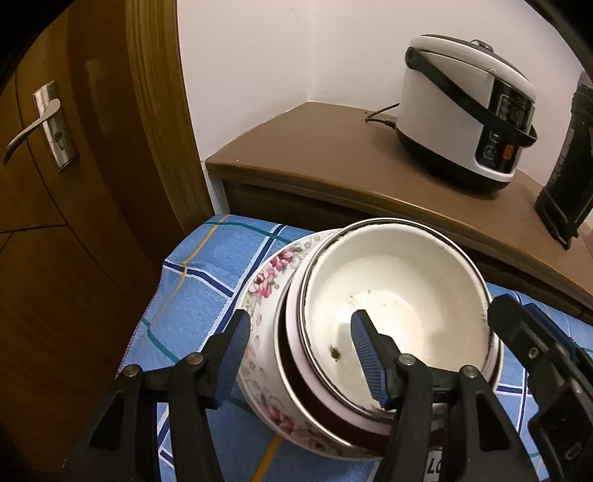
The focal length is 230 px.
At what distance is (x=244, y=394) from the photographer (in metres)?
0.109

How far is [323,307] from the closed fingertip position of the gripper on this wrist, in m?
0.015

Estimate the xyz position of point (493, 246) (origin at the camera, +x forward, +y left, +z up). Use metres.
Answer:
(0.192, -0.225, 0.011)

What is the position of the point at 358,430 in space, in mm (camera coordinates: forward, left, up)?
(64, -22, -64)

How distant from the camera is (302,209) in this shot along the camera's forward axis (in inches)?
10.96

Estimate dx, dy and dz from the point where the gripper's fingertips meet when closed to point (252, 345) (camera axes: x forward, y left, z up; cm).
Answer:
(0.8, 2.9, -2.4)

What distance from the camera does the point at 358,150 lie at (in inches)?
11.52

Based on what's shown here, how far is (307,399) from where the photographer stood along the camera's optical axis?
0.249 feet

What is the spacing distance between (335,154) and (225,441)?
0.330m

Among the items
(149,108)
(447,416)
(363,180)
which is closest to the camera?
(447,416)

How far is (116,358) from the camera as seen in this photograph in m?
0.384

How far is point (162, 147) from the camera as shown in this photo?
0.193 metres

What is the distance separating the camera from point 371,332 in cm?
8.9

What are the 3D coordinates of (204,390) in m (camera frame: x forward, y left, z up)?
(0.061, 0.031, -0.044)

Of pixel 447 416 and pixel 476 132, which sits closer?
pixel 447 416

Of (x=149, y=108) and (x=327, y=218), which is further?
(x=327, y=218)

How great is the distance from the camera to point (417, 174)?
25.7cm

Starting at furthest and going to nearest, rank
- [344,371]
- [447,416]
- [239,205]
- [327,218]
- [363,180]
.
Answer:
[239,205] → [327,218] → [363,180] → [344,371] → [447,416]

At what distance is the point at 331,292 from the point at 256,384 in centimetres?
7.1

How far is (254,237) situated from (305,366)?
0.176 metres

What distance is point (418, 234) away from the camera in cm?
12.1

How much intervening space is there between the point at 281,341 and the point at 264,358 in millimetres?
55

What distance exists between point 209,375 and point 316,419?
0.043 meters

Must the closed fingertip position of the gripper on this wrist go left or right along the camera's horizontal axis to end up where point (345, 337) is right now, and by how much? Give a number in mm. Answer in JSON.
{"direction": "right", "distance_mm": 29}

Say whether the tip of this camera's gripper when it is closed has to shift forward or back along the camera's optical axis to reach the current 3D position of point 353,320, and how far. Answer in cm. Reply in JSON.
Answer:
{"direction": "back", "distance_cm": 2.1}

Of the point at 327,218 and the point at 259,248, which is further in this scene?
the point at 327,218

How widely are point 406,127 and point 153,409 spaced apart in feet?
1.199
